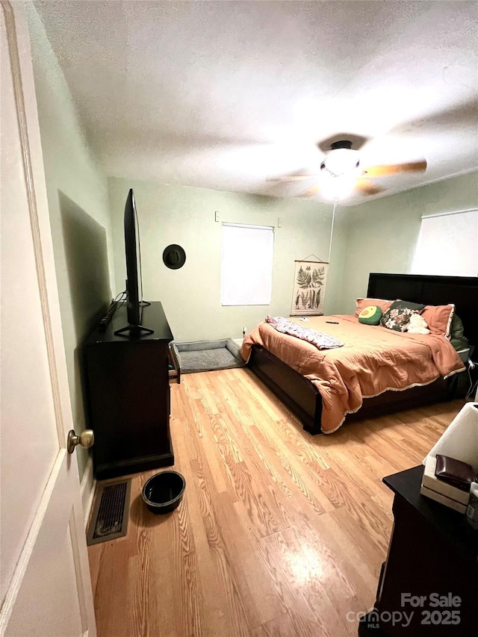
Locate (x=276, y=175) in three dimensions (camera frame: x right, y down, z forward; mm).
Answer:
(457, -1728, 3035)

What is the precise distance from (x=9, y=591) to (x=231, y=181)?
369cm

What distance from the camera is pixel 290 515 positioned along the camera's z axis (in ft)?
4.87

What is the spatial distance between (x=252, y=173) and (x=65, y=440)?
10.3 ft

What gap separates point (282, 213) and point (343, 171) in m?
1.81

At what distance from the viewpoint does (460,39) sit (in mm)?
1194

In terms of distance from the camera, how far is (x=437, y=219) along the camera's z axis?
10.4 ft

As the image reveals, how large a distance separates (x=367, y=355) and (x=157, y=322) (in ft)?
6.14

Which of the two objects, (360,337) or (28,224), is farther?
(360,337)

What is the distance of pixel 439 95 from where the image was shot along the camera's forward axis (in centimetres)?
157

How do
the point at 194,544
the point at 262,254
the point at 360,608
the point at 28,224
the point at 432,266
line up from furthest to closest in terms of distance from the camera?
1. the point at 262,254
2. the point at 432,266
3. the point at 194,544
4. the point at 360,608
5. the point at 28,224

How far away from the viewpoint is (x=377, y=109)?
5.59ft

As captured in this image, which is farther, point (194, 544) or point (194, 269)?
point (194, 269)

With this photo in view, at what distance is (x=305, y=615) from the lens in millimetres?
1066

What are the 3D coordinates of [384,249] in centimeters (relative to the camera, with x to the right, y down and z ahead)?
(227, -108, 391)

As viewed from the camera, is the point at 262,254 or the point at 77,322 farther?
the point at 262,254

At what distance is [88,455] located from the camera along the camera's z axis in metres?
1.65

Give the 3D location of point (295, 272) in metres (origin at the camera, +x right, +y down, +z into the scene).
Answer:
(1.01, -0.81, 4.47)

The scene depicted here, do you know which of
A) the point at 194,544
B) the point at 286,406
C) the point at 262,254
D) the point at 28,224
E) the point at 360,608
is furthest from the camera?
the point at 262,254

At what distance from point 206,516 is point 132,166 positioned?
11.1 feet

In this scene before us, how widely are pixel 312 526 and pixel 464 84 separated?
2.70m

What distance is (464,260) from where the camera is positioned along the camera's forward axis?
9.61ft

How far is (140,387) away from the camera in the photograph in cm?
166
